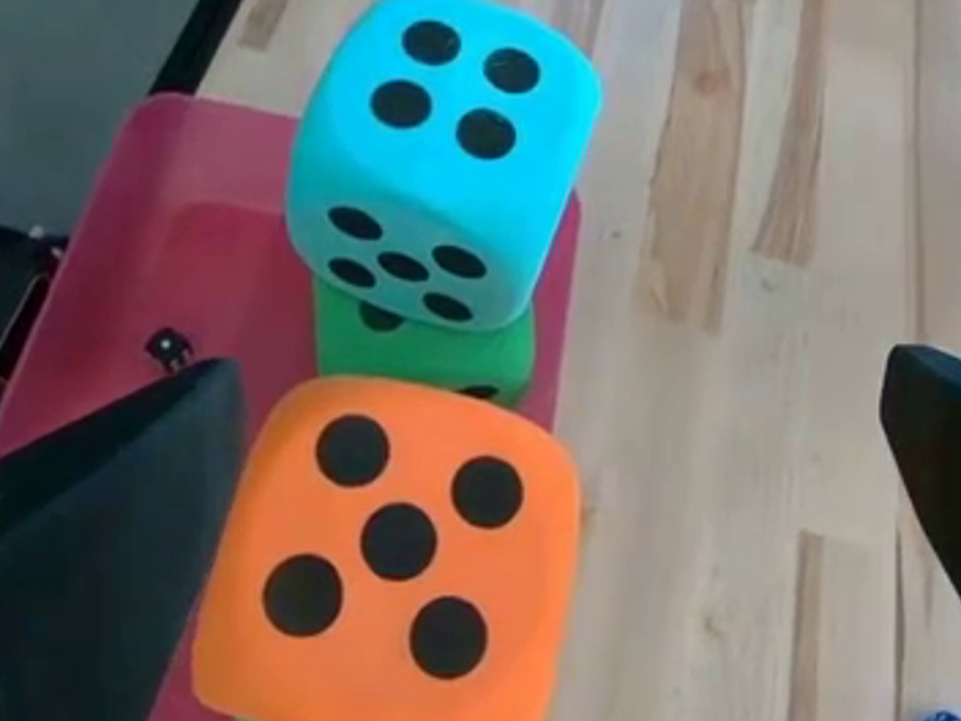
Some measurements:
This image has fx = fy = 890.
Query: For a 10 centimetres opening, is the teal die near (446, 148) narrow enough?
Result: Yes
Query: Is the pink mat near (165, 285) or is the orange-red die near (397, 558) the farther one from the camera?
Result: The pink mat
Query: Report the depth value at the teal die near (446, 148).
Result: Approx. 24.9 centimetres
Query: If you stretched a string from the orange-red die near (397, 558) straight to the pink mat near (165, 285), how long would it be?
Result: Approx. 22.9 centimetres
